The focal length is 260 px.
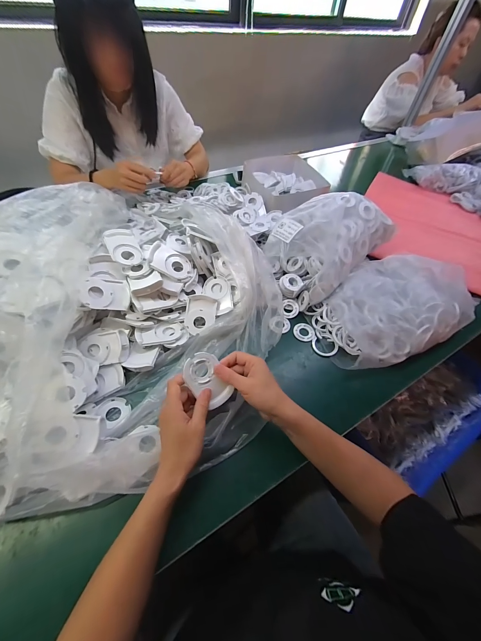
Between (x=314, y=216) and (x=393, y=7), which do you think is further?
(x=393, y=7)

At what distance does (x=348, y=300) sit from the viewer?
1.772 feet

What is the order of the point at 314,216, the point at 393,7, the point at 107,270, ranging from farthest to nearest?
the point at 393,7, the point at 314,216, the point at 107,270

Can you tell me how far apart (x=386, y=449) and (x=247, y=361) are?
1.912 ft

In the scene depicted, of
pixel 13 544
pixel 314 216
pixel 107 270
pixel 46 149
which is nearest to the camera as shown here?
pixel 13 544

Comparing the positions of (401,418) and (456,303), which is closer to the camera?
(456,303)

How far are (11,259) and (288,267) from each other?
0.527 m

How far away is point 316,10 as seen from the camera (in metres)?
1.500

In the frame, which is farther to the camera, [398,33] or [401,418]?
[398,33]

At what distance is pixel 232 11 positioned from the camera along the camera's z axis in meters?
1.300

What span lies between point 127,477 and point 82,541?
0.083 meters

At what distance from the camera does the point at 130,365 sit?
0.451 meters

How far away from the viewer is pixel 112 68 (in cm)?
69.4

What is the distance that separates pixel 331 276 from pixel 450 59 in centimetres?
156.7

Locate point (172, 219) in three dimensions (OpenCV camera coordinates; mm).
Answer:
(-176, -262, 665)

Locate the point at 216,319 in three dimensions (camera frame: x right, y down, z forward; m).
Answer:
(-0.046, -0.001, 0.504)

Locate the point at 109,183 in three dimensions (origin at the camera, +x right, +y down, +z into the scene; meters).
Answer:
(-0.375, -0.392, 0.733)

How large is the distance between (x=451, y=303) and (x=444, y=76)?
1606mm

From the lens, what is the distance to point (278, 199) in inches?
28.69

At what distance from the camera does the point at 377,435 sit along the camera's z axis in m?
0.728

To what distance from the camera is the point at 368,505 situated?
1.111 feet

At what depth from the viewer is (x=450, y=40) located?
1.023 m

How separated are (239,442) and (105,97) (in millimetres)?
1010
